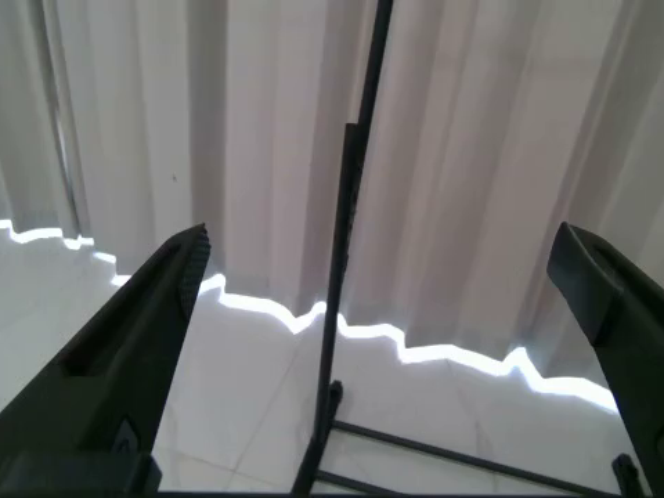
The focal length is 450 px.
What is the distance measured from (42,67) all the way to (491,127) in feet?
4.179

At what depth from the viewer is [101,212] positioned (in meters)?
1.458

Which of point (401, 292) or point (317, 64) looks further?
point (401, 292)

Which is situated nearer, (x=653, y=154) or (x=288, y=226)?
(x=653, y=154)

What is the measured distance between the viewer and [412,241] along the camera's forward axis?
116.7 cm

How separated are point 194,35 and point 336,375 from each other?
3.042 feet

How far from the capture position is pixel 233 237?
4.233 feet

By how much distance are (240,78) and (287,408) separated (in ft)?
2.677

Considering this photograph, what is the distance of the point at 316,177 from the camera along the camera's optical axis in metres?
1.160

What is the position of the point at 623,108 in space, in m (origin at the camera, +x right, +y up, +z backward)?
(0.609, 0.294, -0.922)

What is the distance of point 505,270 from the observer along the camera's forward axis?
111.8cm

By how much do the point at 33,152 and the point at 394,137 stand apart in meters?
1.203

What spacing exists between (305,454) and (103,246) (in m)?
0.992

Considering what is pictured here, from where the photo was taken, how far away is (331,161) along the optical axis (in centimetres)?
114.9

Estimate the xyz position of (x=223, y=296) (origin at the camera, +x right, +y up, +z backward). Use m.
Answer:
(-0.337, -0.150, -1.417)

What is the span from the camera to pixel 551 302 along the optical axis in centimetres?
114.2

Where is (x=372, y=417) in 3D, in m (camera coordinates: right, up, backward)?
(0.104, -0.427, -1.136)

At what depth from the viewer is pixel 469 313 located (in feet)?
3.937

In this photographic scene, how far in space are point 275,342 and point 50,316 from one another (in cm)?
65.2

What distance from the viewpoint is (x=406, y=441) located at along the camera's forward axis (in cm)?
107.5

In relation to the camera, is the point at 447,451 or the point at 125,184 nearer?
the point at 447,451
